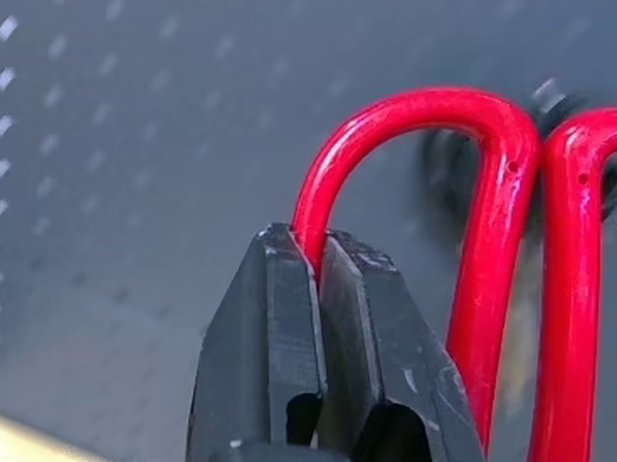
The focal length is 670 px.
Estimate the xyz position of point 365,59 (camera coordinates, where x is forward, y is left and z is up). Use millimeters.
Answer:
(243, -20, 63)

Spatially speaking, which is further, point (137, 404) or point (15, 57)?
point (137, 404)

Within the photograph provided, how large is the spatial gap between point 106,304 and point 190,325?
46 millimetres

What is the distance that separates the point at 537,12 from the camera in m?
0.223

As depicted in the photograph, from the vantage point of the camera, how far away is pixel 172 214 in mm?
296

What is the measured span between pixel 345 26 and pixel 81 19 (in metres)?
0.105

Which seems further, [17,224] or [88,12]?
[17,224]

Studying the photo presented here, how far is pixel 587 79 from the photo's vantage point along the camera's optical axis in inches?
9.10

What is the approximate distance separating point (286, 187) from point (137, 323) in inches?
4.65

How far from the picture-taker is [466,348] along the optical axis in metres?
0.110

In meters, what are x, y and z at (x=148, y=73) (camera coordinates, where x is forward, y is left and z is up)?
(0.262, 0.065, 0.064)

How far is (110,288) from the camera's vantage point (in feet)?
1.072

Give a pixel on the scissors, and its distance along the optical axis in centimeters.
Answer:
(569, 283), 10.5 centimeters

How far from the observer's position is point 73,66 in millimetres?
266

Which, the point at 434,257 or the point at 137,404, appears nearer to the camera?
the point at 434,257

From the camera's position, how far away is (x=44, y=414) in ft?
1.279

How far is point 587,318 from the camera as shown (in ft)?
0.340

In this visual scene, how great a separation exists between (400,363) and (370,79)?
18.1 cm
